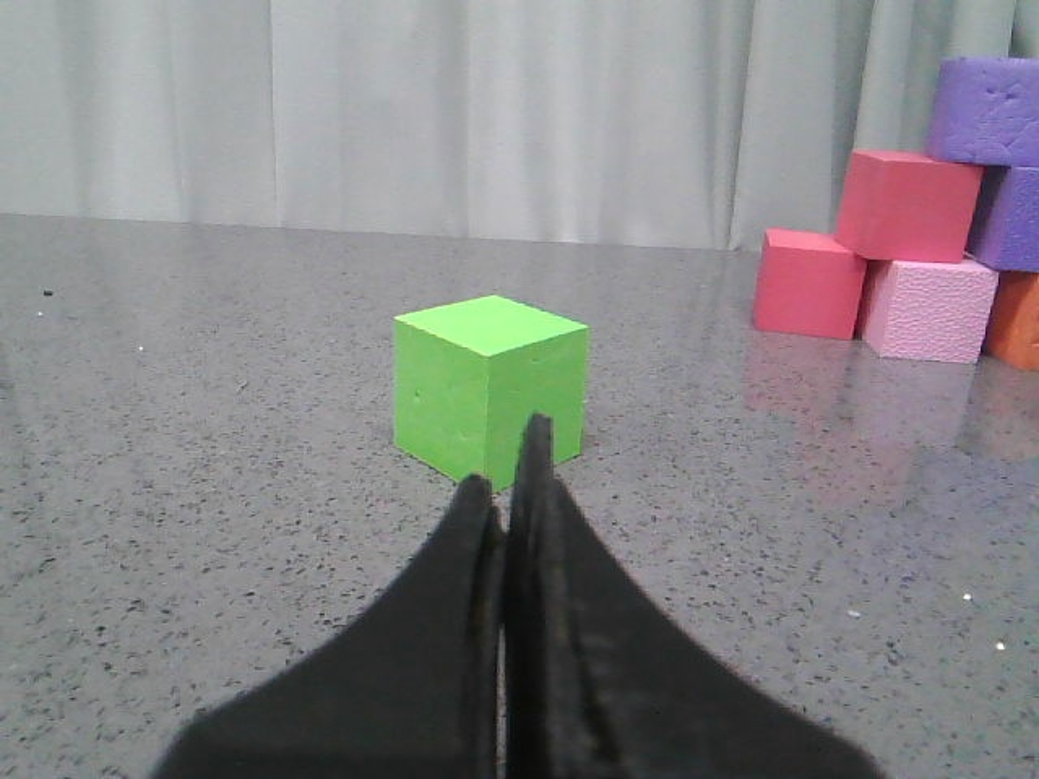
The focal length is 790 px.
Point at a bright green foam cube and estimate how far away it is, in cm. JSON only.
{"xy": [481, 364], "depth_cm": 30.3}
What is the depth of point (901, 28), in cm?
72.1
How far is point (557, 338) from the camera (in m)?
0.326
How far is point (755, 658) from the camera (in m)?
0.242
